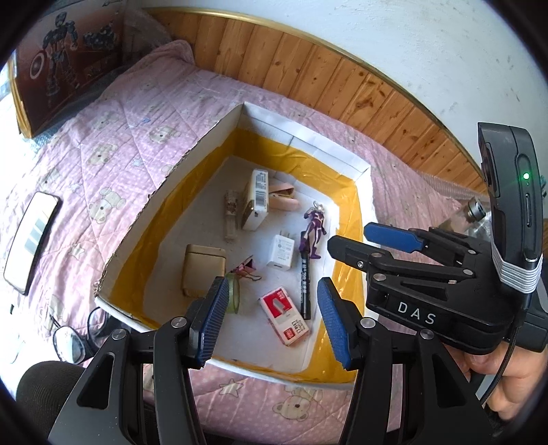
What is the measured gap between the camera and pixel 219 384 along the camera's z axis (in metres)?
0.190

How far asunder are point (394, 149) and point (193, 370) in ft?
2.671

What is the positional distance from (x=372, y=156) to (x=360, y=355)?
622mm

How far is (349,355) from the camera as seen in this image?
0.063 m

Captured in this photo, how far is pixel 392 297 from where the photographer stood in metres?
0.082

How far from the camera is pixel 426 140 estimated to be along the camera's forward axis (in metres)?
0.545

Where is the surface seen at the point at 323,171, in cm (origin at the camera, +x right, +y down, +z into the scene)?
(8.5, -9.0, 33.0)

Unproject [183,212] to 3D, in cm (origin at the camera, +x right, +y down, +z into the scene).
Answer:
(-11.1, -1.9, 25.2)

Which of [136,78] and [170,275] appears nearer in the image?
[170,275]

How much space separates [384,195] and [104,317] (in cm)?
60.8

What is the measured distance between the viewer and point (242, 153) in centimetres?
34.6

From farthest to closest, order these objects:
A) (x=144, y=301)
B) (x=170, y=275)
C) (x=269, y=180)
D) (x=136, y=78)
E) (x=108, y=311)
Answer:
1. (x=136, y=78)
2. (x=269, y=180)
3. (x=170, y=275)
4. (x=144, y=301)
5. (x=108, y=311)

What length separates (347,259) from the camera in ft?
0.450

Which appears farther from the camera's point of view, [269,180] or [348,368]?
[269,180]

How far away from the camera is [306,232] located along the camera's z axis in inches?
12.77

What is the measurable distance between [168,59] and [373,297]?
76.5 cm

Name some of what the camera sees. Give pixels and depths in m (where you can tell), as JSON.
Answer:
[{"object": "white charger", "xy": [281, 251], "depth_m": 0.283}, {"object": "green tape roll", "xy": [234, 294]}, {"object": "carton", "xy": [257, 200], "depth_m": 0.270}, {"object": "toy box", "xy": [65, 68]}, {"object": "pink stapler", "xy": [282, 200], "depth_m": 0.326}, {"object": "gold tin", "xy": [203, 269], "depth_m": 0.212}]

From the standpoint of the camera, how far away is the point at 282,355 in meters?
0.231
